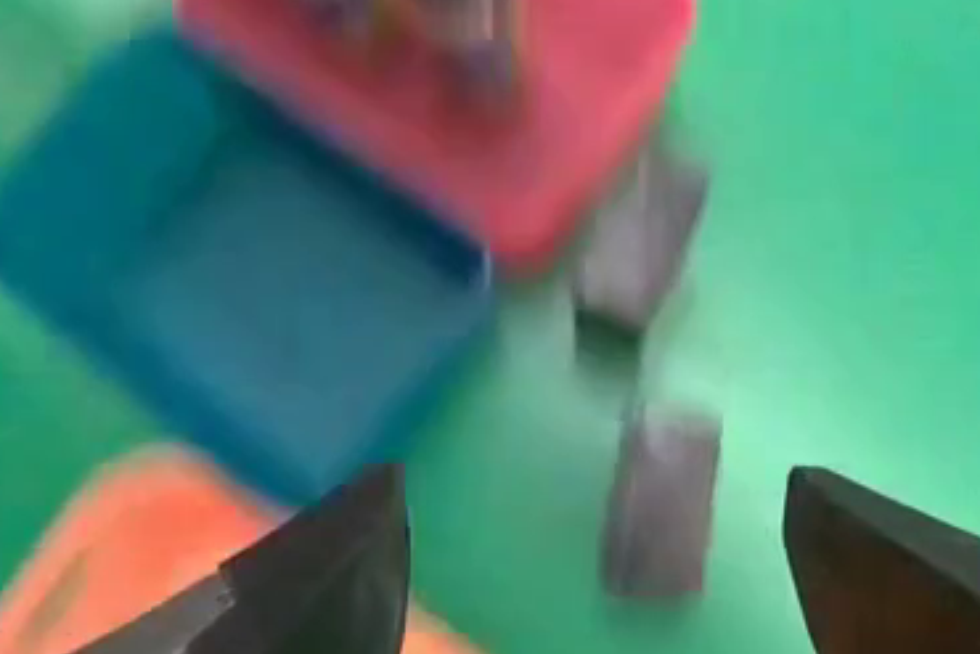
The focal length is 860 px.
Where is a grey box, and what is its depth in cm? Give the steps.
Position in the image: (655, 544)
Edges: (650, 596), (669, 415)
Apparent size = √((669 - 650)² + (596 - 415)²) = 182 px
Physical size ≈ 5.6 cm
Depth = focal length × physical size / apparent size = 860 × 5.6 / 182 = 26.5 cm
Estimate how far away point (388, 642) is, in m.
0.093
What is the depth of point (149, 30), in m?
0.350
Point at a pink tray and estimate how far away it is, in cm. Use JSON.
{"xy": [507, 170], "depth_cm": 33.4}
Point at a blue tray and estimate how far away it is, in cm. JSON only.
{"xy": [274, 295], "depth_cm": 38.1}
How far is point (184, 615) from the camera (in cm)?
6.7
